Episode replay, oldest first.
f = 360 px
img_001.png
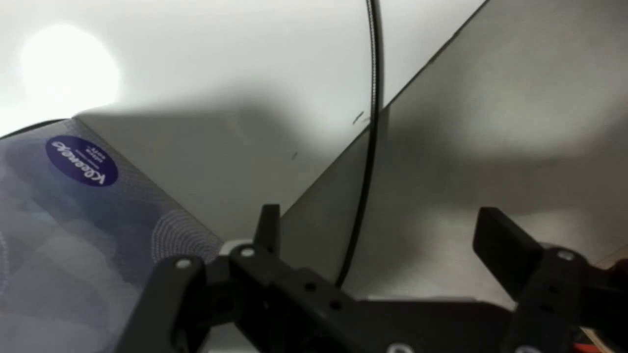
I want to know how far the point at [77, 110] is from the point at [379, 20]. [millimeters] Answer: about 157 mm
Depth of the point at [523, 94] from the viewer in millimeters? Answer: about 172 mm
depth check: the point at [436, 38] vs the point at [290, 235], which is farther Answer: the point at [290, 235]
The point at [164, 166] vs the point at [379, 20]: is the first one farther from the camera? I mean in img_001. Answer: yes
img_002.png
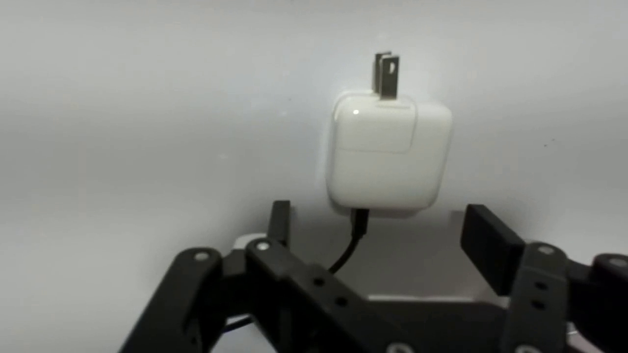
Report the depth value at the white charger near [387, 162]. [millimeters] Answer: about 140 mm
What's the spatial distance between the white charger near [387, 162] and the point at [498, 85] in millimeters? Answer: about 64 mm
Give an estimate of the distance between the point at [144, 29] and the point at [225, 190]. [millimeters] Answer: about 77 mm
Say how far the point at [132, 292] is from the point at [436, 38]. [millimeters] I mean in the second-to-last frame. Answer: about 170 mm
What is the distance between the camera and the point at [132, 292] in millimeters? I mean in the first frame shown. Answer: about 143 mm
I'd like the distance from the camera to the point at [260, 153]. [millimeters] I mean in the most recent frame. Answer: about 168 mm
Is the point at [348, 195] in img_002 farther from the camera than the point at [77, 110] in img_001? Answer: no
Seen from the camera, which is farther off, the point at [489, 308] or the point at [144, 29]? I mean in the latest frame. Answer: the point at [144, 29]
